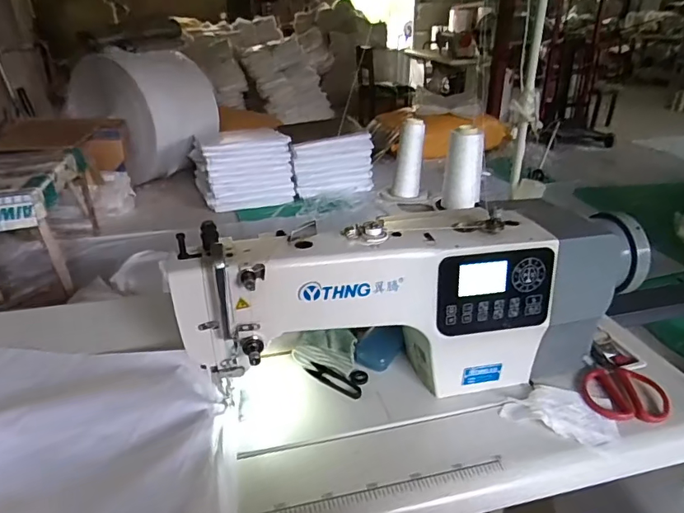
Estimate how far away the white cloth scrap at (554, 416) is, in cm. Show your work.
Endpoints: (508, 399), (620, 437)
Actual size ≈ 15.4 cm
Size in the image = √((620 - 508)² + (437 - 399)²) = 118 px
Focal length ≈ 480 px
Distance = focal length × actual size / size in the image = 480 × 15.4 / 118 = 62.6 cm
